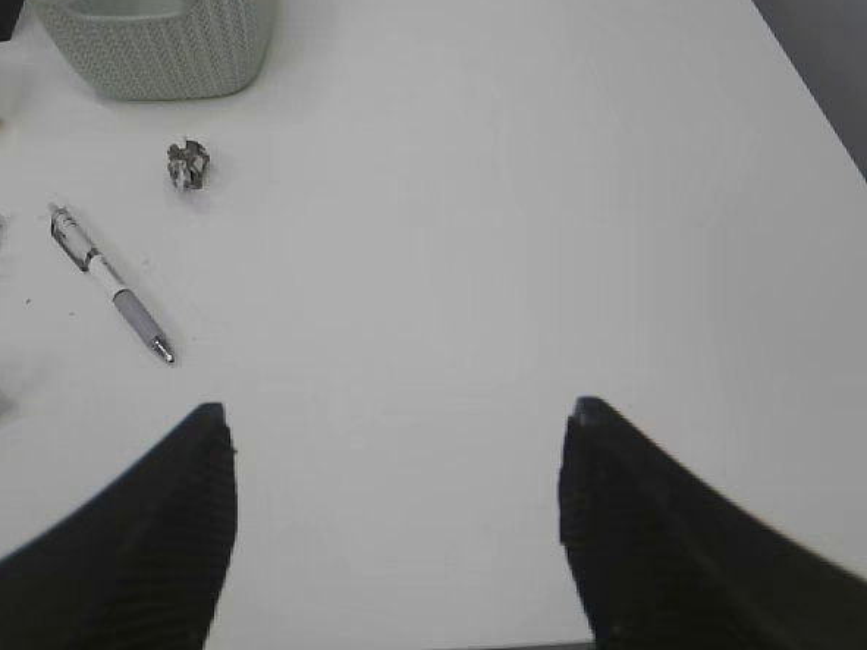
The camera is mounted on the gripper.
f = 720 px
Q1. Suppose a fan blew on the sage-green basket at pixel (154,22) from the side that faces away from the centre of the picture. Which way would it get pushed, left or right?
A1. right

Q2. If the sage-green basket at pixel (154,22) were pushed sideways toward the image's nearest edge, would it go left or right?
A2. left

